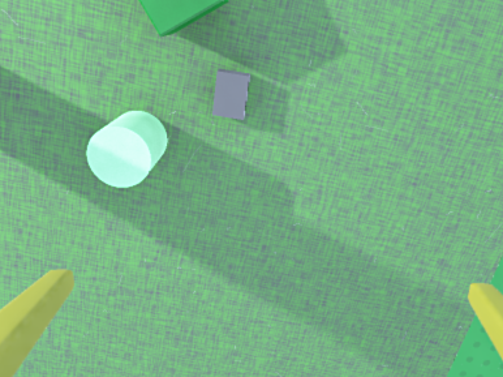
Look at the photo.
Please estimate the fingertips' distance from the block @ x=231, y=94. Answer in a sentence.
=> The gap between the jaw tips and the block @ x=231, y=94 is about 222 millimeters.
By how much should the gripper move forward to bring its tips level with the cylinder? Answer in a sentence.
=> Moving straight along its axis, the tool tip reaches the level of the cylinder after 182 millimeters.
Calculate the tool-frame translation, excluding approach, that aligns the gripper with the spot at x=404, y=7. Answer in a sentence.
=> You point straight at the spot at x=404, y=7 after moving 82 millimeters to the right and 64 millimeters up.
